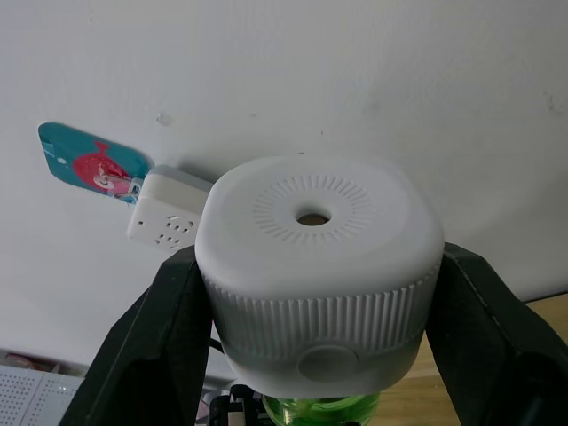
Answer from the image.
If you pan a magnifier upward starting at the photo's bottom edge, which of the green liquid bottle at <328, 412> or the mosquito repellent heater does it pass over first?
Answer:
the green liquid bottle
Would a line sliding down from the top of the photo reach the mosquito repellent heater before the green liquid bottle at <328, 412>?
Answer:
yes
